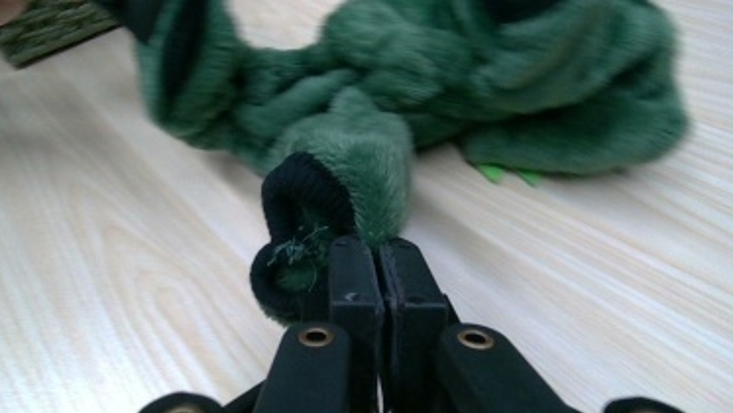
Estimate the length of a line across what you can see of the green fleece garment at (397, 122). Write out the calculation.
Real size ~ 21.7 cm
Endpoints: (158, 122), (686, 122)
Size in pixels = 686 - 158 = 528 px
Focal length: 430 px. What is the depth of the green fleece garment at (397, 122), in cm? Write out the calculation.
Depth = focal length * real size / size in pixels = 430 * 21.7 / 528 = 17.7 cm
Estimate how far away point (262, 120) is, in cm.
19.3
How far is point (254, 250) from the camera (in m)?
0.192
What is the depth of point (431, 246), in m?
0.185
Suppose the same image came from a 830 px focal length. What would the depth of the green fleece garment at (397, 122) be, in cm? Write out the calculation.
Depth = focal length * real size / size in pixels = 830 * 21.7 / 528 = 34.1 cm
